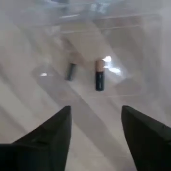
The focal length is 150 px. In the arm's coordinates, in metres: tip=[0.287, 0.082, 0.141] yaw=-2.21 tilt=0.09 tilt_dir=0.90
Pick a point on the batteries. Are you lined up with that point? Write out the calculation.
Batteries: pixel (99, 81)
Spot straight below the gripper: (99, 64)
Error right in the picture ≈ 0.001 m
Error up in the picture ≈ -0.028 m
Picture right, in the arm's axes = (cos(yaw), sin(yaw)) = (cos(-2.21), sin(-2.21)) = (-0.597, -0.803)
Picture up, in the arm's axes = (-sin(yaw), cos(yaw)) = (0.803, -0.597)
Move = error right · picture right + error up · picture up = 0.001 · (-0.597, -0.803) + (-0.028) · (0.803, -0.597) = (-0.023, 0.016) m
Goal = tip + move = (0.287, 0.082) + (-0.023, 0.016) = (0.264, 0.098) m
Length of the move = √((-0.023)² + 0.016²) = 0.028 m
Lined up (within 0.02 m)? 0.028 ≥ 0.02, so no
